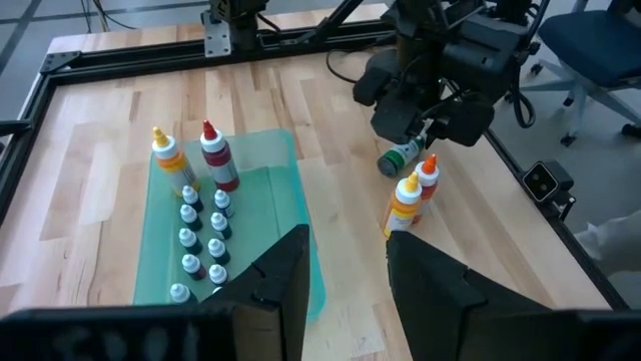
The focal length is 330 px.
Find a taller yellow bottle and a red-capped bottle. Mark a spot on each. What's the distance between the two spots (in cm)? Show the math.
Taller yellow bottle: at (172, 159), depth ≈ 40.2 cm
Red-capped bottle: at (216, 151), depth ≈ 40.6 cm
Offset in the image plane ≈ 5.5 cm
Depth offset = 40.6 − 40.2 = 0.4 cm
Straight-line distance = √(offset in the image plane² + depth offset²) = √(5.5² + 0.4²) = 5.5 cm
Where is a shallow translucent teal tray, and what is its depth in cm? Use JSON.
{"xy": [267, 199], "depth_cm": 46.2}
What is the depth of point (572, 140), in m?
1.698
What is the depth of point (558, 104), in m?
1.904
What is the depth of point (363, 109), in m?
0.578
